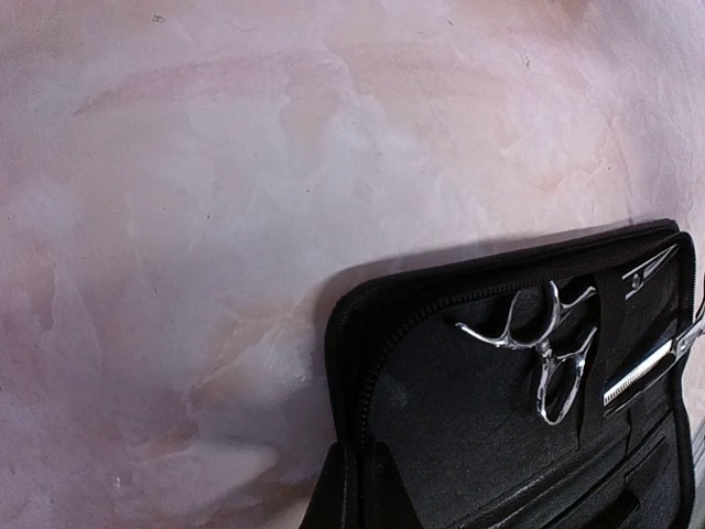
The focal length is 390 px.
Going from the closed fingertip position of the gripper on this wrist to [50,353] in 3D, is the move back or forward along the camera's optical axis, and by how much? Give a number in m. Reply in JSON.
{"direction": "back", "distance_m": 0.025}

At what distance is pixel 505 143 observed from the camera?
0.12m

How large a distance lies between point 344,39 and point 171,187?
6.1cm

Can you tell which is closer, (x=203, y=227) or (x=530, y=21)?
(x=203, y=227)

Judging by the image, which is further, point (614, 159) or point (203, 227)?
point (614, 159)

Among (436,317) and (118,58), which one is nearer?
(118,58)

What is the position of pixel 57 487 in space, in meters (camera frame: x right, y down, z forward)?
(-0.076, 0.057, 0.068)

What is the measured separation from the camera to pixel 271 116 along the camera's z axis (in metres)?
0.09

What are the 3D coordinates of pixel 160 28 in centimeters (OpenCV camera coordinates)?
(-4.8, -5.9, 7.6)

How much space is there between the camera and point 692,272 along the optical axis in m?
0.17

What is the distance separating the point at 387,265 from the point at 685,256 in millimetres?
194

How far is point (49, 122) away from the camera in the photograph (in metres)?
0.07

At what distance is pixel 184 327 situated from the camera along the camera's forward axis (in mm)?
83

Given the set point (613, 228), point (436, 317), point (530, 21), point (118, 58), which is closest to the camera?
point (118, 58)

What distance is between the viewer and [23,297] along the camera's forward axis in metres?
0.07

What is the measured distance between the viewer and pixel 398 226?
0.341 ft

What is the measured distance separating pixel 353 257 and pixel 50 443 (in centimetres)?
9.3

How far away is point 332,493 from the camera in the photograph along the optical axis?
68mm

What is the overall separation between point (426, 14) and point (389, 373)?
110 mm

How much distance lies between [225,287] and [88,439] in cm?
5.3

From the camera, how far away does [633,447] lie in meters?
0.17

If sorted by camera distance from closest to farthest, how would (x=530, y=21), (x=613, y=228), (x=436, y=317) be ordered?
(x=436, y=317) < (x=530, y=21) < (x=613, y=228)

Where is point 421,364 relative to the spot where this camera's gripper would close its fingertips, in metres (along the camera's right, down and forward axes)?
(0.017, -0.024, 0.008)

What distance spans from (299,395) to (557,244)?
10.5 cm

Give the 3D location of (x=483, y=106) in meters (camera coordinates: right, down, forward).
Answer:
(0.042, -0.052, 0.115)

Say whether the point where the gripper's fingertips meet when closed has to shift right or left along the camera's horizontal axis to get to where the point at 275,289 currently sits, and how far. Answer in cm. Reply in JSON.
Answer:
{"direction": "left", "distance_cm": 2.0}

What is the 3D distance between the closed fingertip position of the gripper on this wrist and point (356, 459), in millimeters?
9
